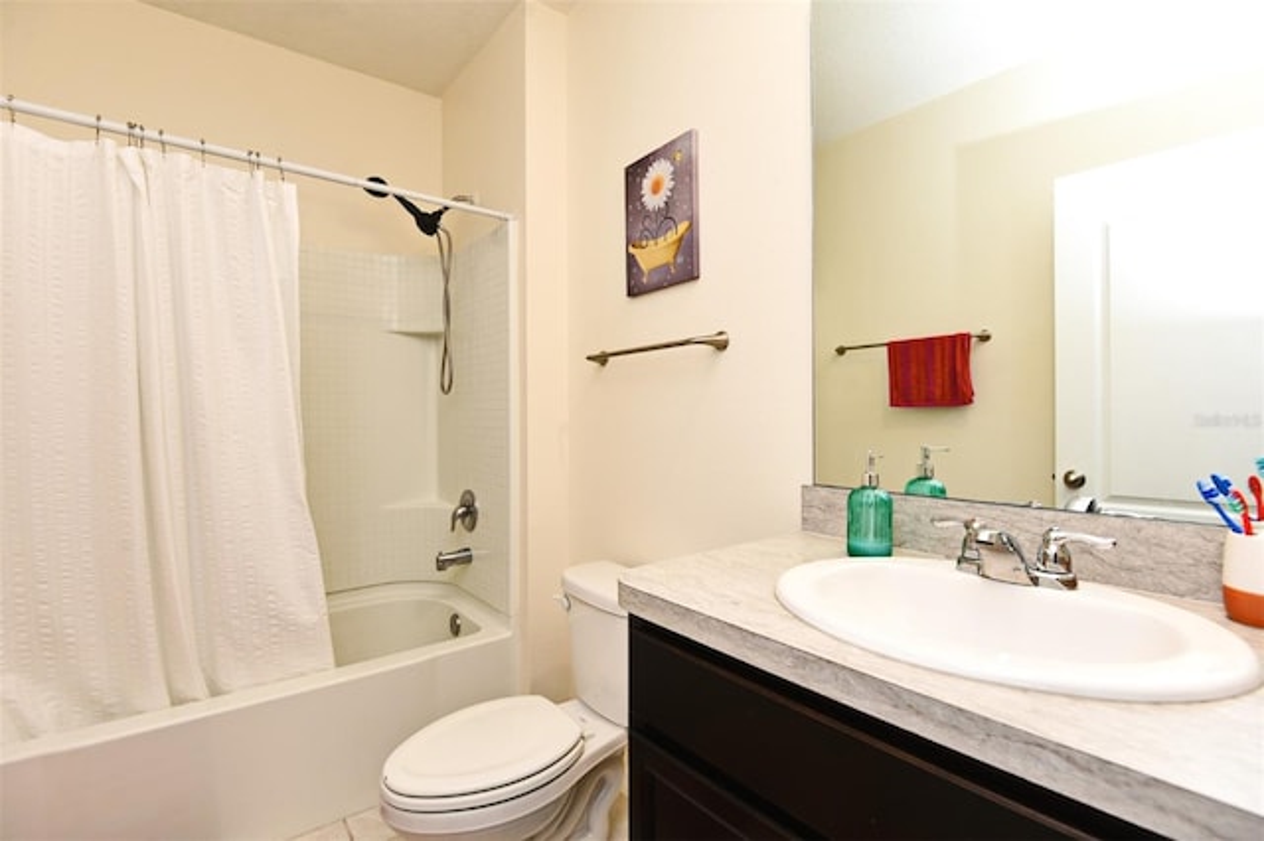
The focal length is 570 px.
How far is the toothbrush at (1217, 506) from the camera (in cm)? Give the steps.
Edge pixels: (1197, 480), (1242, 533)
Physical size across the line of sight: about 8.7 cm
Size in the image = sqrt((1242 - 1197)^2 + (533 - 480)^2) = 70 px
Depth = focal length * physical size / size in the image = 570 * 8.7 / 70 = 70.8 cm
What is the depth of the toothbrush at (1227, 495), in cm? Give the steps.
Edge pixels: (1216, 474), (1239, 511)
Physical size across the line of sight: about 5.4 cm
Size in the image = sqrt((1239 - 1216)^2 + (511 - 474)^2) = 44 px
Depth = focal length * physical size / size in the image = 570 * 5.4 / 44 = 70.0 cm
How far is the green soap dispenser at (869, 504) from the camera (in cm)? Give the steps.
Edge pixels: (871, 451), (871, 557)
Physical size across the line of sight: about 18.4 cm
Size in the image = 557 - 451 = 106 px
Depth = focal length * physical size / size in the image = 570 * 18.4 / 106 = 98.9 cm
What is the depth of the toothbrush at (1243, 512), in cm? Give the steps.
Edge pixels: (1236, 487), (1249, 536)
Physical size across the line of sight: about 6.1 cm
Size in the image = sqrt((1249 - 1236)^2 + (536 - 487)^2) = 51 px
Depth = focal length * physical size / size in the image = 570 * 6.1 / 51 = 68.2 cm
